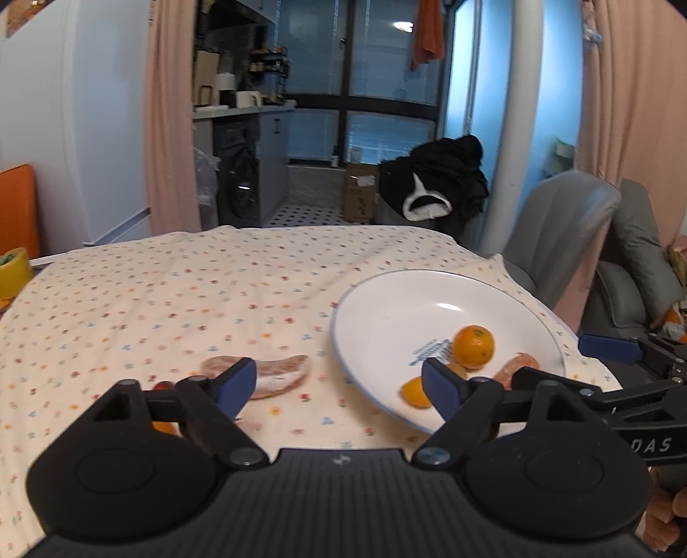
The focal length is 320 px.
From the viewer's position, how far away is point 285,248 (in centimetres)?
44.6

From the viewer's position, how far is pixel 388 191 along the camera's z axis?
1152 mm

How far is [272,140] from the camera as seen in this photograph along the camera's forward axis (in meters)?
2.142

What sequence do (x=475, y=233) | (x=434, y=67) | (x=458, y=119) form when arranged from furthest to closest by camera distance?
(x=434, y=67)
(x=458, y=119)
(x=475, y=233)

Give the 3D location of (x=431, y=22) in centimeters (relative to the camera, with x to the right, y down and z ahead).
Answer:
(55.2, -161.3, 138.1)

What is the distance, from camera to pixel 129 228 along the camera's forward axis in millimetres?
918

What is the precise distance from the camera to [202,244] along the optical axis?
1.404 ft

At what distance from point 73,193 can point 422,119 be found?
2505 millimetres

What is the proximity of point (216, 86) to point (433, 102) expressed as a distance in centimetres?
172.4

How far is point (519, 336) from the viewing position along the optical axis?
277mm

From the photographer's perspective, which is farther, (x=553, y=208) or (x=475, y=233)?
(x=475, y=233)

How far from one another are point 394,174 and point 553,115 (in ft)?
2.357

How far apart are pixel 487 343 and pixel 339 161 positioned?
2.641 metres

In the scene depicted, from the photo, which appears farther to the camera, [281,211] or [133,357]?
[281,211]

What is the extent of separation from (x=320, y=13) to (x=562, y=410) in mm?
3081

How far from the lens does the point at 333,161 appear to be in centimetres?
260.7

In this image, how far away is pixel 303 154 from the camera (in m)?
2.671

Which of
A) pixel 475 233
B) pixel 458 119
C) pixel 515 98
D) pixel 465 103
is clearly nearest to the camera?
pixel 515 98

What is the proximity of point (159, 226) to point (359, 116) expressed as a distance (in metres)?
2.031

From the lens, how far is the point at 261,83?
7.485 ft

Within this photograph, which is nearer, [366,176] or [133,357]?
[133,357]

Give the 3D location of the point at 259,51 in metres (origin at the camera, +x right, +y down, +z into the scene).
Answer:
(-0.690, -1.996, 2.095)

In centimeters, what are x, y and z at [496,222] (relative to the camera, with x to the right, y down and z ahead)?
(63.3, -26.5, 117.9)
